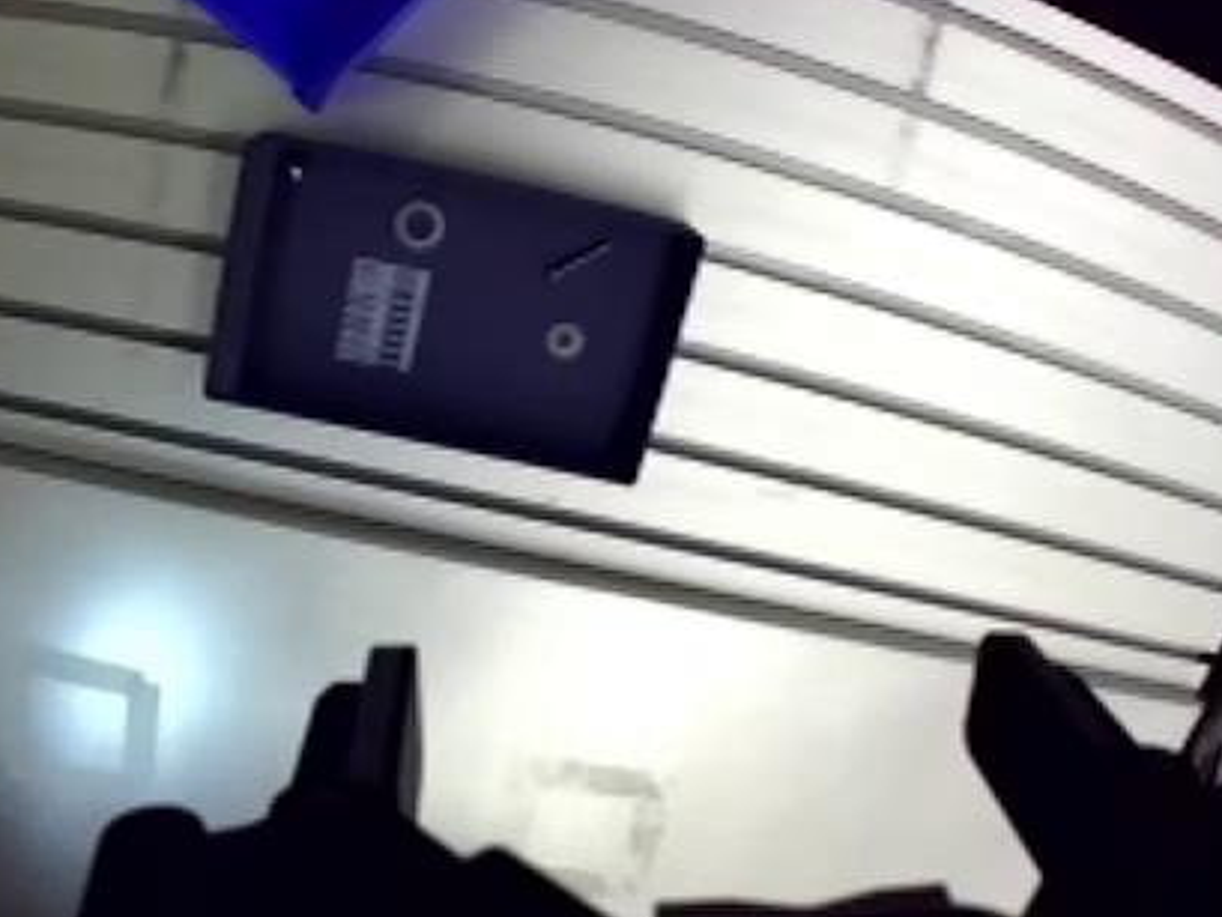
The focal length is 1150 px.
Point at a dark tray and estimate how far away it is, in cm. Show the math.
Position in the image: (494, 410)
Endpoints: (226, 260), (674, 353)
Size in pixels = √((674 - 226)² + (353 - 260)²) = 458 px
True size ≈ 21.0 cm
Depth = focal length · true size / size in pixels = 1150 · 21.0 / 458 = 52.7 cm
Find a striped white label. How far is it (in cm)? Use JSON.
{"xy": [383, 321], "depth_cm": 53.3}
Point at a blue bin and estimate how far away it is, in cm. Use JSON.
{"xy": [303, 19], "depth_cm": 47.4}
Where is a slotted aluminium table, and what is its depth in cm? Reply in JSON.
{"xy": [975, 410], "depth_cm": 56.3}
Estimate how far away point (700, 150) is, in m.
0.511
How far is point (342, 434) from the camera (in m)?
0.564
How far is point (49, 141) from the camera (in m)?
0.498
